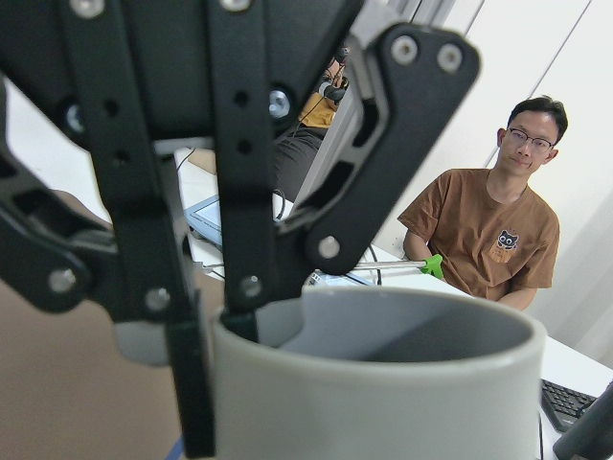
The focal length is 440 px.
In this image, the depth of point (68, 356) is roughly 17.4 inches.
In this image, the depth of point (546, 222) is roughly 58.3 inches.
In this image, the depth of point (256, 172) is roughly 3.7 inches.
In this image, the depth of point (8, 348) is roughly 16.6 inches.
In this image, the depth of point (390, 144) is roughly 3.9 inches.
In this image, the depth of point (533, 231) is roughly 58.6 inches.
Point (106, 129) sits 3.4 inches from the camera.
